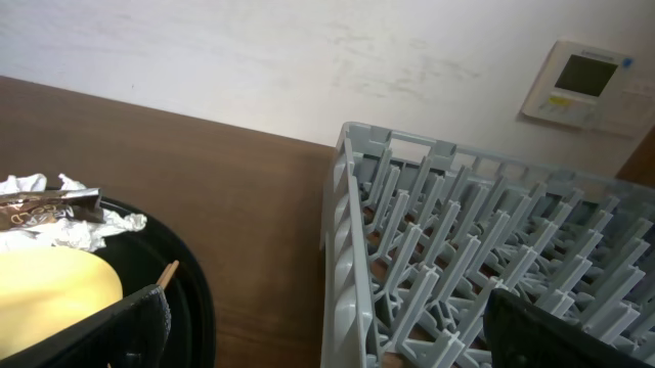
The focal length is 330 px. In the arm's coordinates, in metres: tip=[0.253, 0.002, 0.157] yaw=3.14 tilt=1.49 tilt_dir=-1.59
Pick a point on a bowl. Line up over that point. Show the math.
Bowl: at (51, 296)
Spot straight below the gripper: below the picture
Gap right in the picture ≈ -0.169 m
Gap up in the picture ≈ 0.098 m
Picture right, in the arm's axes = (cos(yaw), sin(yaw)) = (cos(3.14), sin(3.14)) = (-1.000, 0.002)
Picture up, in the arm's axes = (-sin(yaw), cos(yaw)) = (-0.002, -1.000)
Move = gap right × picture right + gap up × picture up = -0.169 × (-1.000, 0.002) + 0.098 × (-0.002, -1.000) = (0.169, -0.098) m
Goal = tip + move = (0.253, 0.002) + (0.169, -0.098) = (0.422, -0.096) m
Distance to move = √(0.169² + (-0.098)²) = 0.195 m
Already lined up (within 0.02 m)? 0.195 ≥ 0.02, so no
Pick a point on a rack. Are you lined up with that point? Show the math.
Rack: at (462, 255)
Spot straight below the gripper: below the picture
Gap right in the picture ≈ 0.139 m
Gap up in the picture ≈ 0.154 m
Picture right, in the arm's axes = (cos(yaw), sin(yaw)) = (cos(3.14), sin(3.14)) = (-1.000, 0.002)
Picture up, in the arm's axes = (-sin(yaw), cos(yaw)) = (-0.002, -1.000)
Move = gap right × picture right + gap up × picture up = 0.139 × (-1.000, 0.002) + 0.154 × (-0.002, -1.000) = (-0.139, -0.154) m
Goal = tip + move = (0.253, 0.002) + (-0.139, -0.154) = (0.114, -0.152) m
Distance to move = √((-0.139)² + (-0.154)²) = 0.207 m
Lined up (within 0.02 m)? 0.207 ≥ 0.02, so no
